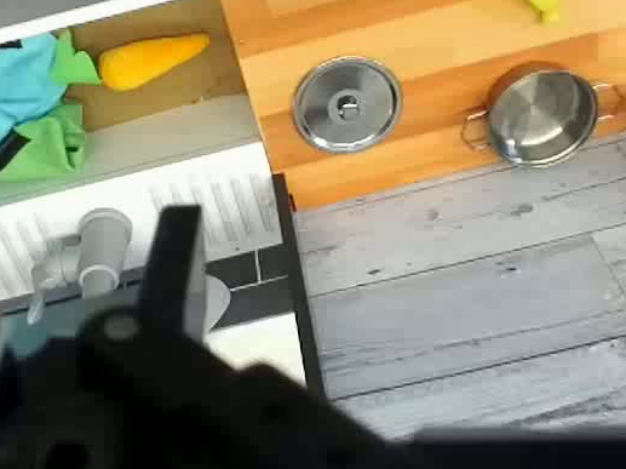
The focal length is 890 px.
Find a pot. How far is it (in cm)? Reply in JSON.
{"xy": [543, 114], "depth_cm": 82.9}
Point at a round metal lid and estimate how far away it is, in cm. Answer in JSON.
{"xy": [349, 90], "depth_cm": 80.1}
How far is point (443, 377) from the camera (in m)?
0.679
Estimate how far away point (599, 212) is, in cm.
78.8
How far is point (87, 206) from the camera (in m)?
0.851
